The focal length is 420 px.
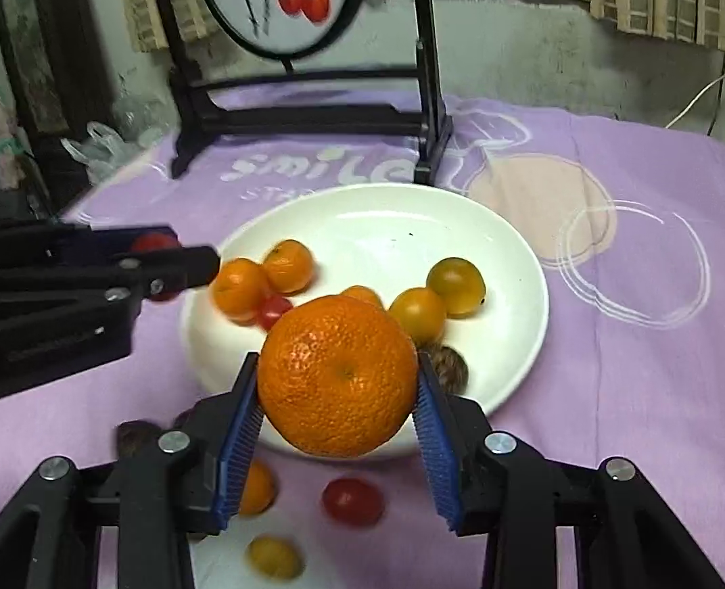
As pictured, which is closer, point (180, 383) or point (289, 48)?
point (180, 383)

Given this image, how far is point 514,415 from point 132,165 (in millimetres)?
599

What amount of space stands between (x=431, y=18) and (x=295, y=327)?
0.379 meters

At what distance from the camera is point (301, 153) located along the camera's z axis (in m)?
0.491

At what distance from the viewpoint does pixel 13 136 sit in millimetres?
1249

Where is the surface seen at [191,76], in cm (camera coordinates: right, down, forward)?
(-23.9, -30.3, 49.1)

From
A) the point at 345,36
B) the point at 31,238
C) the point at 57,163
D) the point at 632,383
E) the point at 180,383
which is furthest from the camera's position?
the point at 57,163

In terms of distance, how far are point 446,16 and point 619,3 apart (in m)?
0.448

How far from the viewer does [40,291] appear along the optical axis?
0.292 ft

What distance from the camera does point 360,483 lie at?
0.660ft

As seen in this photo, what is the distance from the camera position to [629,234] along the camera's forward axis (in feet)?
1.030

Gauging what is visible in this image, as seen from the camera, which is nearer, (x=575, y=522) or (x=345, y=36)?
(x=575, y=522)

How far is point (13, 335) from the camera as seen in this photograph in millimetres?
71

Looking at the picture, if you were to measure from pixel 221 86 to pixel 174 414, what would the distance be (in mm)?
422

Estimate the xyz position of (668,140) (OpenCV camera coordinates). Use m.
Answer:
(0.397, -0.184, 0.400)

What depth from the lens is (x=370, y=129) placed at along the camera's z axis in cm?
46.1

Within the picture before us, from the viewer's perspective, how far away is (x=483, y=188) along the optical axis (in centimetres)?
39.3

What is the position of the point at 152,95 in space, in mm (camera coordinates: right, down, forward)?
(-797, -746, 1307)

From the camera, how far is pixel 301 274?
0.312 metres

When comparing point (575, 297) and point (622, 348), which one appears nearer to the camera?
point (622, 348)

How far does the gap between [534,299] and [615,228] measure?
0.462ft

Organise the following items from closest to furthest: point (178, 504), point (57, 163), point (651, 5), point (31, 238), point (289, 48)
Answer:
point (178, 504), point (31, 238), point (289, 48), point (651, 5), point (57, 163)

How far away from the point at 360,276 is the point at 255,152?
29.2cm
